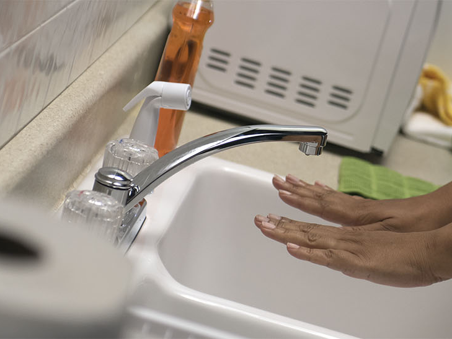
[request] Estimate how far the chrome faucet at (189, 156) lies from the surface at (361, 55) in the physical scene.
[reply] about 0.48 meters
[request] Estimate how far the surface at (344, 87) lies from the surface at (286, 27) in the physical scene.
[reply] about 0.11 meters
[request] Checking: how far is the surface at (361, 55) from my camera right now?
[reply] about 1.46 meters
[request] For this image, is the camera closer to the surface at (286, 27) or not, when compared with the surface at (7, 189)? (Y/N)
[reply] N
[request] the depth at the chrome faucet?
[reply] about 1.04 meters
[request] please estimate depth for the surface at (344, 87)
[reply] about 1.49 meters
